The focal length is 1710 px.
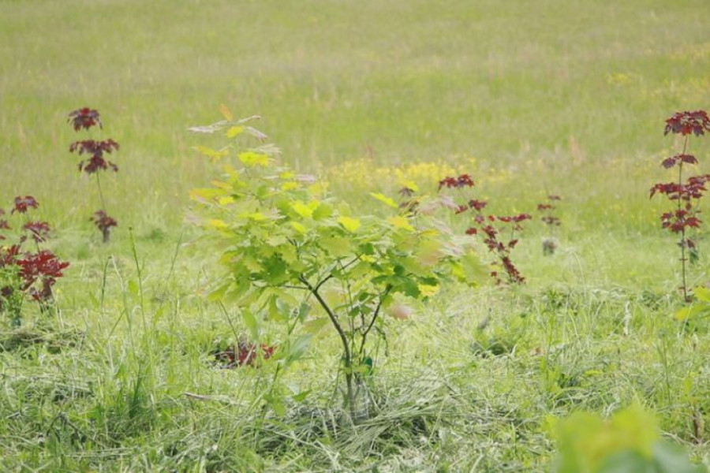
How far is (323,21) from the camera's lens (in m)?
51.1

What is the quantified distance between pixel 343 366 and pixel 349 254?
3.42 feet

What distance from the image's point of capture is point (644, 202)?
64.0 ft

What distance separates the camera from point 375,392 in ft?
21.9

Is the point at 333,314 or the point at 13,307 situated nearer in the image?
the point at 333,314

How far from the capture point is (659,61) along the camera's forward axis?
1465 inches

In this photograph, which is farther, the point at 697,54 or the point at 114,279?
the point at 697,54

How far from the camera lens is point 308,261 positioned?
609 centimetres

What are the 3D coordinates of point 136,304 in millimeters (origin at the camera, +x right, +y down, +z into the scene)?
(-1391, 435, 10930)

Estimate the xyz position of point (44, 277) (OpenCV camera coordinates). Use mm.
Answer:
(-1787, 234, 9867)

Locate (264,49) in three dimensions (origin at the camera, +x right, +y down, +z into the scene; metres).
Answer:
(-2.35, -4.87, 44.56)

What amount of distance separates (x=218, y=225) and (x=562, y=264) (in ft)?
29.0

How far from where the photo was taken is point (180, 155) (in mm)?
26141

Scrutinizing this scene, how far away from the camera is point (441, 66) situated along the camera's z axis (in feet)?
126

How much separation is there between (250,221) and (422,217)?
701 mm

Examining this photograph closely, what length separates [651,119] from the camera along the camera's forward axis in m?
29.7

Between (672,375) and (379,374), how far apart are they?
119 cm

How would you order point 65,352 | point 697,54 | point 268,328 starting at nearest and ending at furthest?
point 65,352, point 268,328, point 697,54

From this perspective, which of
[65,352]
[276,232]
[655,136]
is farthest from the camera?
[655,136]

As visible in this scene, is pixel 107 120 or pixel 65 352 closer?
pixel 65 352

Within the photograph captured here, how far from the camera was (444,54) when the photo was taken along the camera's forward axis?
137ft

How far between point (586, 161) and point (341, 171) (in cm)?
357

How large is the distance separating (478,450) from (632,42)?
36847 millimetres
